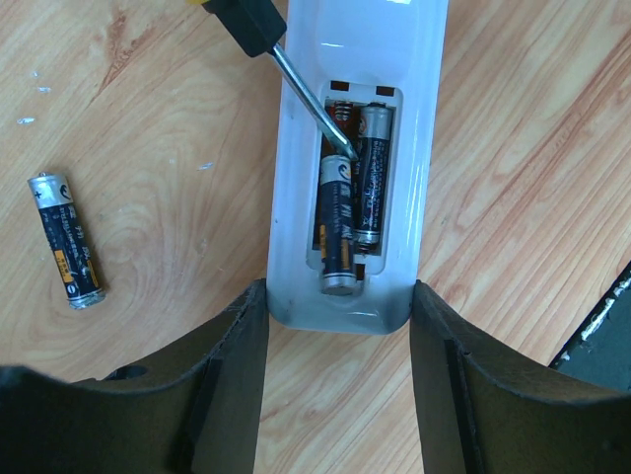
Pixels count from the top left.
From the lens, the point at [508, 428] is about 57 mm away.
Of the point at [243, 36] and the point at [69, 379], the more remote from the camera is the point at [69, 379].
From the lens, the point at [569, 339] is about 177 mm away.
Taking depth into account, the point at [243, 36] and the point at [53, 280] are 102 mm apart.
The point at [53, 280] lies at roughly 145 mm from the camera.
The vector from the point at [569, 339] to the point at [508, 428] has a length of 148 mm.
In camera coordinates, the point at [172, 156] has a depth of 144 mm.
